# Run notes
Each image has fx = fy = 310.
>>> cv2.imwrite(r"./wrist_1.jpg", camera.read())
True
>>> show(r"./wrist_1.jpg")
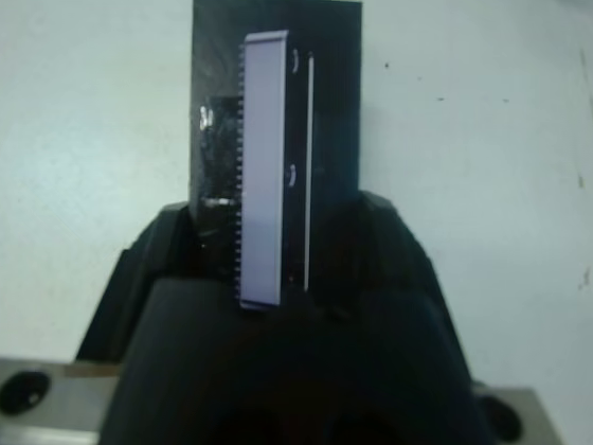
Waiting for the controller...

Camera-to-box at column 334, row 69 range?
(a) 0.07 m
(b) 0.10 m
b
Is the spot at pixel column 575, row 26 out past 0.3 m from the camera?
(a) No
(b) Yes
a
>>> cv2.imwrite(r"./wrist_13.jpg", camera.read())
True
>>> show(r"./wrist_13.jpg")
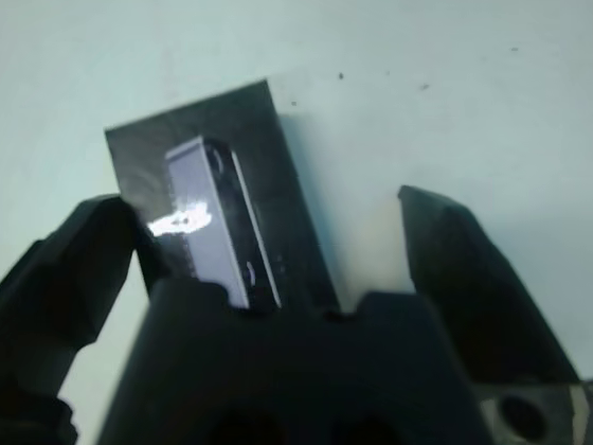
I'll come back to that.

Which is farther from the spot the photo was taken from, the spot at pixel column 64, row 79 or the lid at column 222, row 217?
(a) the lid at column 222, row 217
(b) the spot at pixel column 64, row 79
b
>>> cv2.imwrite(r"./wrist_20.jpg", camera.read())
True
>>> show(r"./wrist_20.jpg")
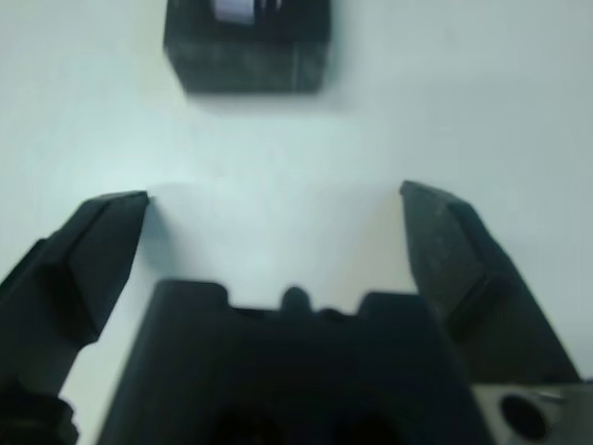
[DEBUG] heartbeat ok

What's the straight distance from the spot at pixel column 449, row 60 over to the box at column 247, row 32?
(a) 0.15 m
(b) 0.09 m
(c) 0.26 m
b
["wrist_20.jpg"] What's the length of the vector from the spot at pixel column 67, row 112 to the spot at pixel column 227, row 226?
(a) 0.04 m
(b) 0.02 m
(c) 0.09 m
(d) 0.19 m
c
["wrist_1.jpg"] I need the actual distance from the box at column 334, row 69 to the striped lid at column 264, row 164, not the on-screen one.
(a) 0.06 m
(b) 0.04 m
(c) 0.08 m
b
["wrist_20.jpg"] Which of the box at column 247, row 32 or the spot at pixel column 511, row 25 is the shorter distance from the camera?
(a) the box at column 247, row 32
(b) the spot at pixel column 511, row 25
a
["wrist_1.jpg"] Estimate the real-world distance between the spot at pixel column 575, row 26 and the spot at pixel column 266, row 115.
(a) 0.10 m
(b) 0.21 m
b
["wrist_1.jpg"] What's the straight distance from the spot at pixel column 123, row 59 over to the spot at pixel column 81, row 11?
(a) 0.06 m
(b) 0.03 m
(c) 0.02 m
b
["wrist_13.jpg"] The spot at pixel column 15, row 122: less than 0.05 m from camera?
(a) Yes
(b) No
b
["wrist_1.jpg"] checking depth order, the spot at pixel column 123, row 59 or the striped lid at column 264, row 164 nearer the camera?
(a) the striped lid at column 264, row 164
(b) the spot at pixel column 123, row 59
a
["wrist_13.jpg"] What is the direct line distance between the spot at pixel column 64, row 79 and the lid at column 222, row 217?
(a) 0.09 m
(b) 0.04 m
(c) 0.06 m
a
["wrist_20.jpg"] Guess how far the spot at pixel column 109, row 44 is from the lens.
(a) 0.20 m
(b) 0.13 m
b
